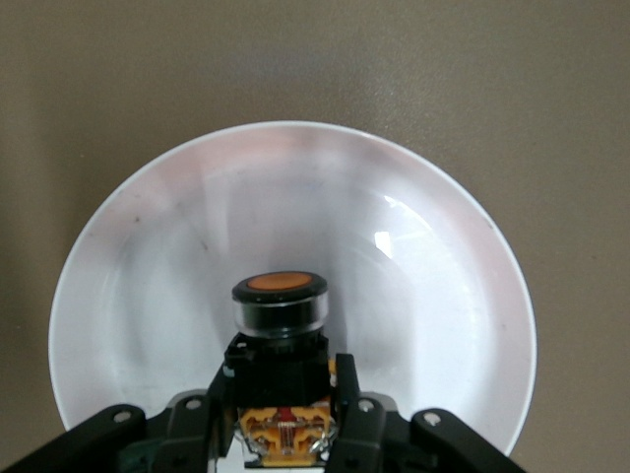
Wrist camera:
Operator: What's the as-the-crow-flies distance from the orange switch at pixel (280,340) to the spot at pixel (110,179)?
A. 4.5 cm
B. 9.5 cm
Robot: B. 9.5 cm
Operator: What's the as-the-crow-flies distance from the spot at pixel (21,209) to the spot at pixel (160,272)?
A. 1.6 cm
B. 6.4 cm
C. 3.2 cm
D. 12.8 cm
Robot: B. 6.4 cm
Operator: What's the as-the-crow-flies distance from the spot at pixel (325,434) to the spot at pixel (523,178)?
A. 3.8 cm
B. 6.9 cm
C. 12.4 cm
D. 2.1 cm
Robot: C. 12.4 cm
Operator: What's the as-the-crow-flies distance from the spot at pixel (117,33) to the spot at pixel (423,372)?
A. 39.0 cm
B. 18.1 cm
Robot: B. 18.1 cm
Operator: Report the depth value at the spot at pixel (325,434).
A. 21.8 cm
B. 13.5 cm
Robot: B. 13.5 cm
Operator: Find the distance between the spot at pixel (21,209) and the camera.
A. 4.9 cm
B. 8.7 cm
C. 27.7 cm
D. 15.5 cm
Robot: D. 15.5 cm
Operator: How much greater is the camera distance to the spot at pixel (160,272) than to the orange switch at pixel (280,340)?
A. 1.2 cm
B. 2.4 cm
Robot: B. 2.4 cm
